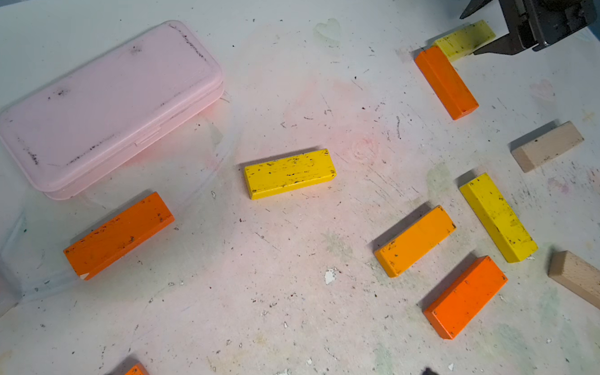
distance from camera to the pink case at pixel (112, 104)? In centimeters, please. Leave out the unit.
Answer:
26.4
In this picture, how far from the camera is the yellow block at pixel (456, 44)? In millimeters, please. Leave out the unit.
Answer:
409
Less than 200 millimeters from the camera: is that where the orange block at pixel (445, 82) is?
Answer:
no
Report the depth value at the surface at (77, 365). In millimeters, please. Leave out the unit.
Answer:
217
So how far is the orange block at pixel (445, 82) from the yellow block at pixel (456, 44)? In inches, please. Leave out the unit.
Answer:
2.4
